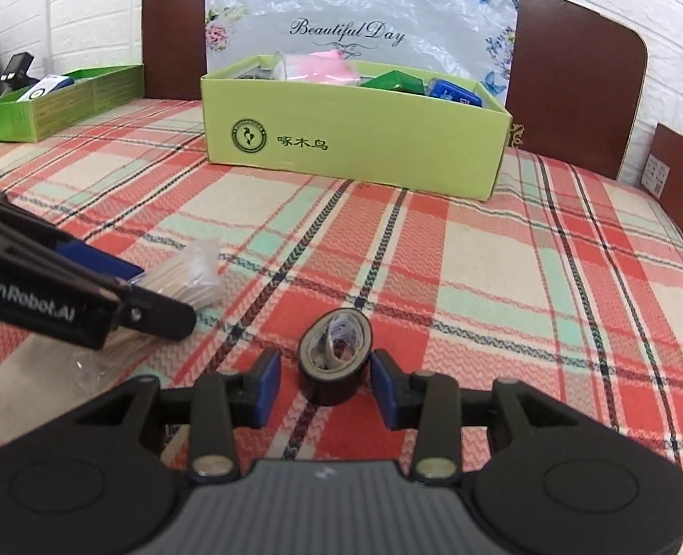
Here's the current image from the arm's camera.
lens-to-point at [521, 103] distance ... 45 cm
the black tape roll at [334, 362] depth from viewpoint ... 15 cm
lens-to-point at [225, 430] distance ... 7 cm
the point at [442, 137]-the point at [309, 287] closer to camera ... the point at [309, 287]
the point at [213, 212] distance to camera ... 28 cm
distance camera to the point at [70, 406] ... 13 cm
the point at [165, 126] distance to camera ... 44 cm
